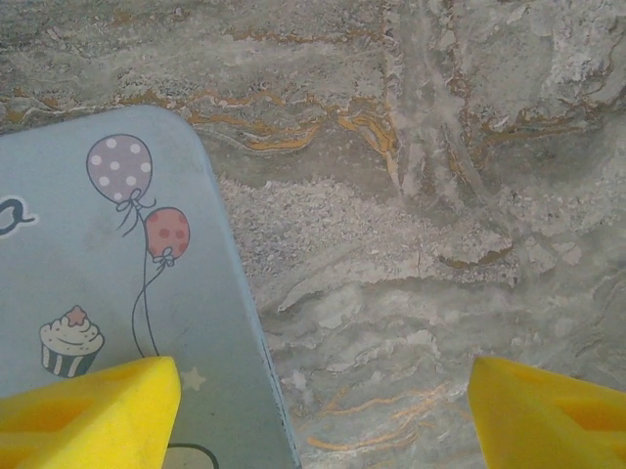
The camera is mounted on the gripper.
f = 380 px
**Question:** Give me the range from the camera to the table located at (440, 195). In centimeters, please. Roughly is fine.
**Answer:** Approximately 19 cm

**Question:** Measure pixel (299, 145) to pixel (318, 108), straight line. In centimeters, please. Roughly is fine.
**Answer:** Approximately 2 cm

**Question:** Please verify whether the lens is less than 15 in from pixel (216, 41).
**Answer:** Yes

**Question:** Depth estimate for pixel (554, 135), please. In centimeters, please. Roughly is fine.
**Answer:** Approximately 20 cm

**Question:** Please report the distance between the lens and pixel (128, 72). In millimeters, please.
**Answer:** Approximately 167 mm

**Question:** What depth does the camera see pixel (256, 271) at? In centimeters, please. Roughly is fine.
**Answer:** Approximately 17 cm

